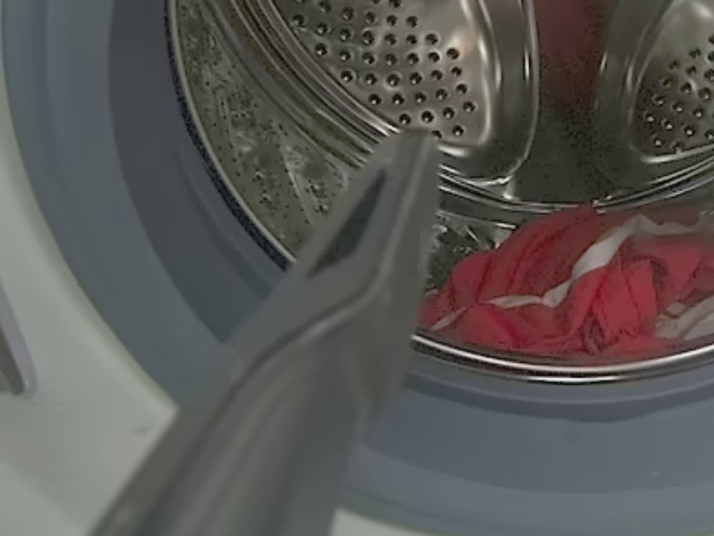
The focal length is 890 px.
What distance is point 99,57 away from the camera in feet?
0.912

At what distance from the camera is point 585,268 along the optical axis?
494mm

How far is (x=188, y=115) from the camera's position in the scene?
365 millimetres

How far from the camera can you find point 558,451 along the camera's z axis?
1.212 feet

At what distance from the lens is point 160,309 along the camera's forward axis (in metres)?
0.327

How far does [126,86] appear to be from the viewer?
295 mm

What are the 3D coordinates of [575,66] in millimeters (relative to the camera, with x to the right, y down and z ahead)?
(156, -147, 651)

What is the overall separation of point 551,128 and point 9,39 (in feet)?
1.567

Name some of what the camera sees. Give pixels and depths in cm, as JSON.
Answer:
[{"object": "clothes", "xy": [585, 300], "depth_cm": 48.7}]

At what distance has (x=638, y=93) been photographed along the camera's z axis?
652 millimetres

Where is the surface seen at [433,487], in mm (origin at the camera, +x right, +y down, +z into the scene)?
(29, 80, 355)

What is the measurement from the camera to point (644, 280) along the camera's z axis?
19.10 inches
